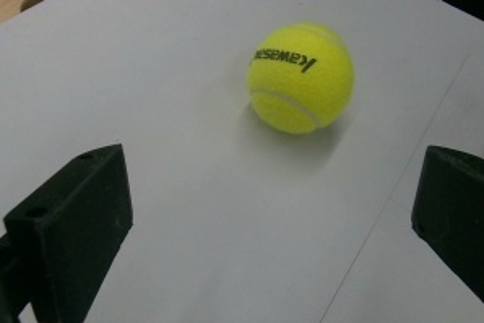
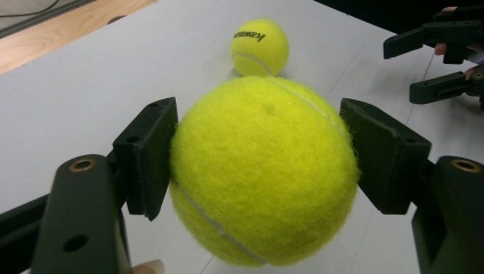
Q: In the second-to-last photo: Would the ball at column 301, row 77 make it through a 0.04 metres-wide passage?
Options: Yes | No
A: No
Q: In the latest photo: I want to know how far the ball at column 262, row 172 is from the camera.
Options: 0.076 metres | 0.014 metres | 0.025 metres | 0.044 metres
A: 0.076 metres
